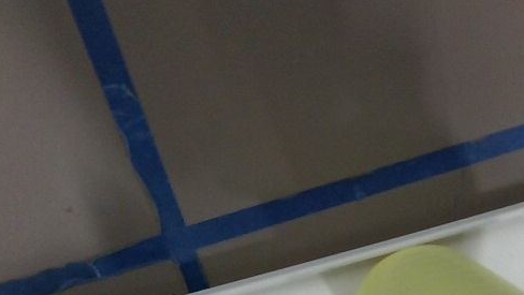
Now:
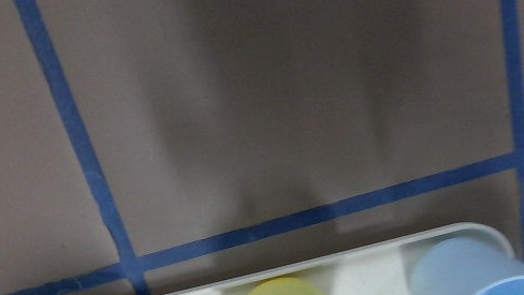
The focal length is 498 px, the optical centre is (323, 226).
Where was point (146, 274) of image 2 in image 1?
[201, 251]
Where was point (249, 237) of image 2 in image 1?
[355, 193]
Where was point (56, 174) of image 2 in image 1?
[59, 89]
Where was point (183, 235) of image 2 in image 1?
[258, 190]
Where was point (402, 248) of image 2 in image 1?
out of view
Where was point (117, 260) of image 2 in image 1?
[156, 231]
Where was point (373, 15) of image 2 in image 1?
out of view
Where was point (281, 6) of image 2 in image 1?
out of view
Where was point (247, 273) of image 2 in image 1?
[349, 247]
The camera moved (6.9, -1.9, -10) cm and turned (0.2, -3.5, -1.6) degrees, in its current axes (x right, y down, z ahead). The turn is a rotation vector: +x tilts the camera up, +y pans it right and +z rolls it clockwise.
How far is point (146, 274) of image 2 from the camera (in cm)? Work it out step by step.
Same point in image 1: (201, 251)
Lens distortion: small
With the camera's turn undone = (201, 251) rotated by (-0.2, 3.5, 1.6) degrees = (232, 249)
Parallax in x = 232 - 146 = 86 px
Pixels from centre = 232 - 323 = -91 px
Depth = (focal length · move right - pixels from centre · move ahead) / parallax = (498 · 6.9 - (-91) · (-10)) / 86 = (3436.2 - 910) / 86 = 2526.2 / 86 = 29.4 cm
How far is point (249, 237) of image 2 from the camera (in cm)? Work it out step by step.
Same point in image 1: (355, 193)
Lens distortion: small
With the camera's turn undone = (355, 193) rotated by (-0.2, 3.5, 1.6) degrees = (387, 196)
Parallax in x = 387 - 249 = 138 px
Pixels from centre = 387 - 323 = 64 px
Depth = (focal length · move right - pixels from centre · move ahead) / parallax = (498 · 6.9 - 64 · (-10)) / 138 = (3436.2 - (-640)) / 138 = 4076.2 / 138 = 29.5 cm
